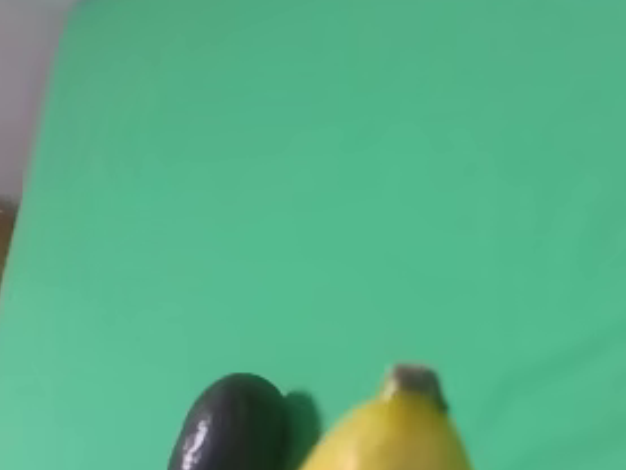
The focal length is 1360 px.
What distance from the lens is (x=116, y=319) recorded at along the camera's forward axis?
72.8 centimetres

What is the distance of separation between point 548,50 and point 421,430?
43.2 centimetres

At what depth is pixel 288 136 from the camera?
65.2cm

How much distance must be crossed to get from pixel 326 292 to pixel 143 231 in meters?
0.186

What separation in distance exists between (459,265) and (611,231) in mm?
73

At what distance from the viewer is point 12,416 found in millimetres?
789

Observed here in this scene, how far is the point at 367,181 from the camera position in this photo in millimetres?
587

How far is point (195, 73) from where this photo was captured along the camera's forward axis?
0.751m

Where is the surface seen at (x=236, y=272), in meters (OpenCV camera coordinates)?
(-0.037, 0.018, 0.649)

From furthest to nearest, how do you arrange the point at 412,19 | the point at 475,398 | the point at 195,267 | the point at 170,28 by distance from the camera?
the point at 170,28 > the point at 195,267 > the point at 412,19 > the point at 475,398

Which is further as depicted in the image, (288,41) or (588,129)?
(288,41)

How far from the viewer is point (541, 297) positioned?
0.480 meters

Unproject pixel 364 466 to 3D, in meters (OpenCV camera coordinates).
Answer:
(0.004, 0.018, 0.105)

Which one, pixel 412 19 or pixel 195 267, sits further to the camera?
pixel 195 267

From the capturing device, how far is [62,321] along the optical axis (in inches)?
30.71

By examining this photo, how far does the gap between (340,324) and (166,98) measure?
0.824 ft

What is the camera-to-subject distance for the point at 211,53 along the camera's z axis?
74.5 centimetres

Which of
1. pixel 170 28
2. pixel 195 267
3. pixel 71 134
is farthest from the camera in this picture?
pixel 71 134

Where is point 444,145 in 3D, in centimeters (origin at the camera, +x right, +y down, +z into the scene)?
(5.3, -3.6, 55.5)

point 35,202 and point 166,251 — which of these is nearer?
point 166,251

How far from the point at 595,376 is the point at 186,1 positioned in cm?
42.2

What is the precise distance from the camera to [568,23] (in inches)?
20.47

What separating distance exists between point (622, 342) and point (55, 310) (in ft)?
1.412
